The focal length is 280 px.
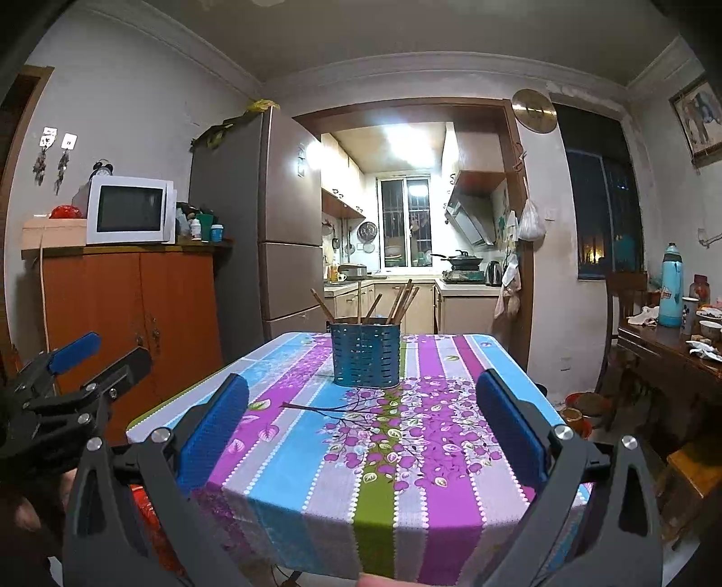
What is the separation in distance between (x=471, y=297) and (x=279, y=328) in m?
1.312

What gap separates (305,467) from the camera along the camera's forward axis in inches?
12.60

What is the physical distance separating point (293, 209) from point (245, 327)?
0.631 meters

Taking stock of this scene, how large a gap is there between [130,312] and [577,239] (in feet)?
7.717

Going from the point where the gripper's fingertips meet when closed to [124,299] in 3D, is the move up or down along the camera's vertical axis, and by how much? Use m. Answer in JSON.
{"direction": "up", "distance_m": 0.035}

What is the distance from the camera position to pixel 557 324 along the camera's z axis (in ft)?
4.807

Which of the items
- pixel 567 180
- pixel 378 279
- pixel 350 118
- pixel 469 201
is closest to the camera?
pixel 567 180

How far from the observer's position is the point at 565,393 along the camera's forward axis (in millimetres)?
1493

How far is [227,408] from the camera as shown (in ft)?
0.301

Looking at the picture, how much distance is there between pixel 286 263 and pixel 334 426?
99.0 centimetres

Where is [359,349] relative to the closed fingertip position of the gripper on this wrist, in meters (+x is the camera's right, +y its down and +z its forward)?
(-0.007, 0.067, 0.433)

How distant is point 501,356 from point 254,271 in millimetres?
1032

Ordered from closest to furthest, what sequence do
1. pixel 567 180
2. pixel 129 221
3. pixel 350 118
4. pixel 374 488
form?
pixel 374 488 < pixel 129 221 < pixel 567 180 < pixel 350 118

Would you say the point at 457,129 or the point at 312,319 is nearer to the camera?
the point at 312,319

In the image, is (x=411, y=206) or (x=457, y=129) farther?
(x=411, y=206)

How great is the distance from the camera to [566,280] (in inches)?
56.04

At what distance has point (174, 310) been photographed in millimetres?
910

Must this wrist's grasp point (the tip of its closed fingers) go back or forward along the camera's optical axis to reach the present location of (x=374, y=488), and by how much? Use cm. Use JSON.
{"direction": "forward", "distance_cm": 14.9}

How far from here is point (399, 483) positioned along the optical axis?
0.286 metres

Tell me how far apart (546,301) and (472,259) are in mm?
997

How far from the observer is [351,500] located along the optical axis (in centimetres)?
26.0

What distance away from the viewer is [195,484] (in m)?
0.060

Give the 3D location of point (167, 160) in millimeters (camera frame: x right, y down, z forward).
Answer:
(-1069, -756, 1094)

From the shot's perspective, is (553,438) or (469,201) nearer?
(553,438)

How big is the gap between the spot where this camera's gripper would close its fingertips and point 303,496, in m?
0.250

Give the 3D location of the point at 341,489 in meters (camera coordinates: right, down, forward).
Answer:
(-0.025, 0.232, 0.279)

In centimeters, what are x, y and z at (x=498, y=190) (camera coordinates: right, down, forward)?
(116.0, -92.1, 202.3)
